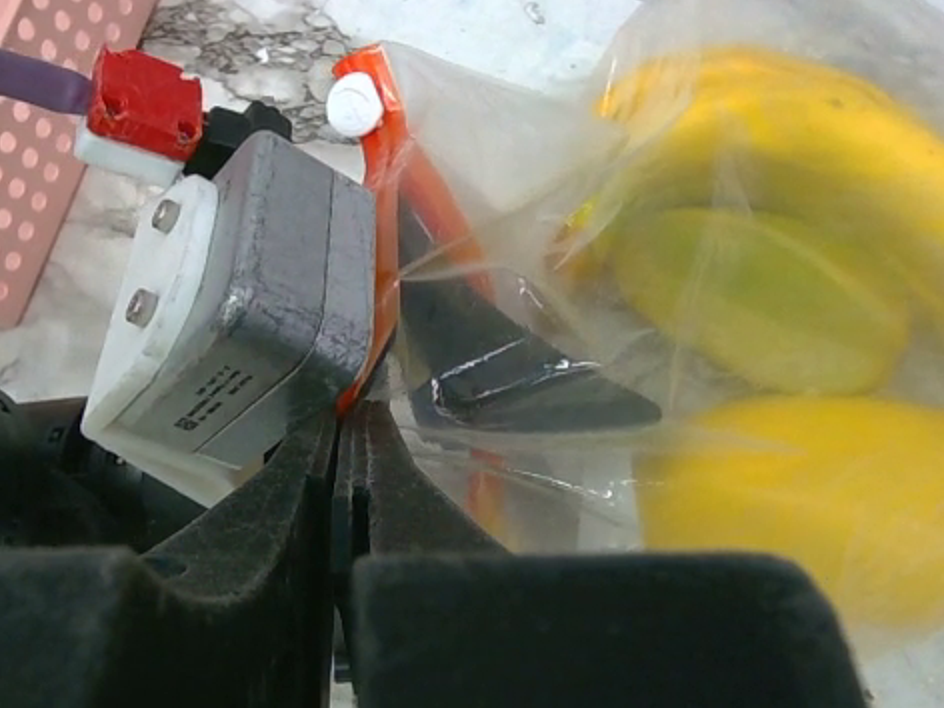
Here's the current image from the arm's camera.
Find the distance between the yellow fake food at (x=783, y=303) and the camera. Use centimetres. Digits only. 26.1
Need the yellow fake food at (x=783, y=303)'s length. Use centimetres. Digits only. 9.7
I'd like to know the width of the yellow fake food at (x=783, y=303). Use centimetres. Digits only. 5.4
